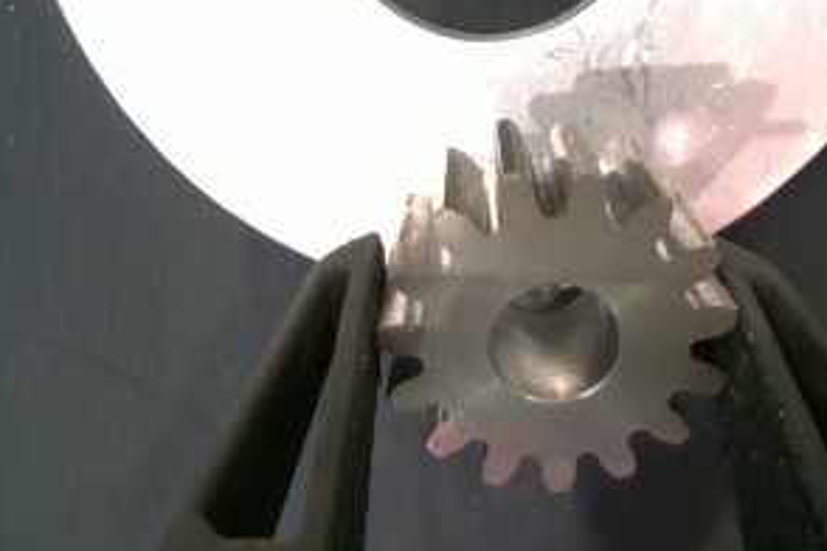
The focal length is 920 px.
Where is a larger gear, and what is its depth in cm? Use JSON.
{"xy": [580, 366], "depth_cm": 11.3}
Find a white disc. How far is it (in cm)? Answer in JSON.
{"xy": [299, 96], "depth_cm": 15.3}
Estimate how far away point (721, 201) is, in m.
0.161
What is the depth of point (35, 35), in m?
0.155
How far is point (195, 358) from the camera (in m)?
0.182
